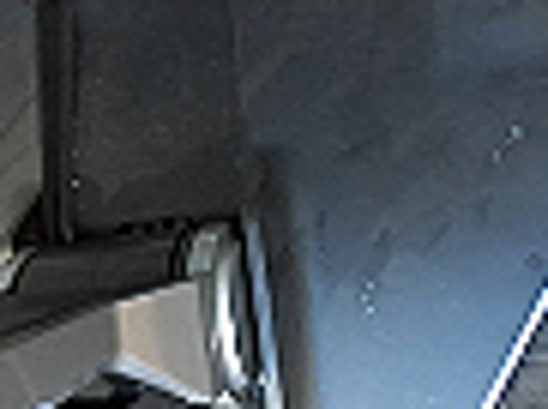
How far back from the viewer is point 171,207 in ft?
1.488

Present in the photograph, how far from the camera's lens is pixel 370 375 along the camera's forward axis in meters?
0.386

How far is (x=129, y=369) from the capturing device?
0.251 m

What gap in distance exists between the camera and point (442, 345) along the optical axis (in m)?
0.379

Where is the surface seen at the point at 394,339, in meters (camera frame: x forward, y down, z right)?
(0.386, 0.098, 0.086)

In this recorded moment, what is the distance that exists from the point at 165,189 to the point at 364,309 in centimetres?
19.7

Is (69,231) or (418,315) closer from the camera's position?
(418,315)

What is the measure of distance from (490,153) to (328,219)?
0.120m

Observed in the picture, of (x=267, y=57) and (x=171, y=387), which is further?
(x=267, y=57)

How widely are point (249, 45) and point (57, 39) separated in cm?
20.7

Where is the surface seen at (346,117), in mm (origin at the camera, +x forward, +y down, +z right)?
(408, -65, 53)

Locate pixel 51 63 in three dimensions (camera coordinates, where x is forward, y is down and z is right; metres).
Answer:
(0.486, -0.136, -0.213)

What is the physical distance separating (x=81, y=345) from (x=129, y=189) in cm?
26.4

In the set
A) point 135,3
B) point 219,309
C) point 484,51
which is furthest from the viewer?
point 135,3

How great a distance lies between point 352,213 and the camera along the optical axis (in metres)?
0.400

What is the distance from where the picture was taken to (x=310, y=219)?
1.328 ft

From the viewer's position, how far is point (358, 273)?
0.394 metres

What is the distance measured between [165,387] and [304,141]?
217 mm

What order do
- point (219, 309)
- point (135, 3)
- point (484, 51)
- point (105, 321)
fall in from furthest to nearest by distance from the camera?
point (135, 3)
point (484, 51)
point (219, 309)
point (105, 321)

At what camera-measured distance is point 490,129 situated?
38.7cm

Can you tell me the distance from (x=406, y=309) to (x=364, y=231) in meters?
0.063

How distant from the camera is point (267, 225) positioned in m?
0.410
